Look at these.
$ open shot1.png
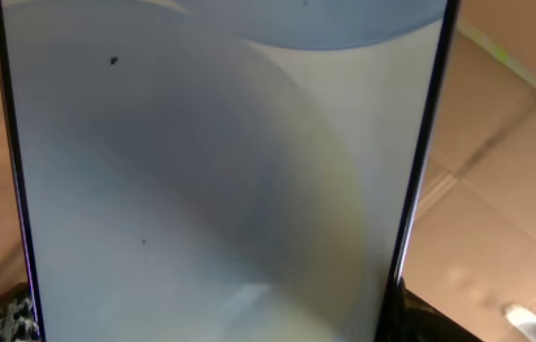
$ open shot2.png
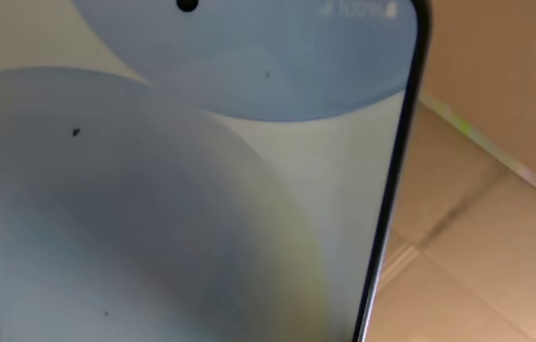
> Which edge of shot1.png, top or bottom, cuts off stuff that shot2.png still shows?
top
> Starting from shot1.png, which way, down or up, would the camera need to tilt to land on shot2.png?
up
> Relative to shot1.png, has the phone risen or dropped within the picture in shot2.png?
dropped
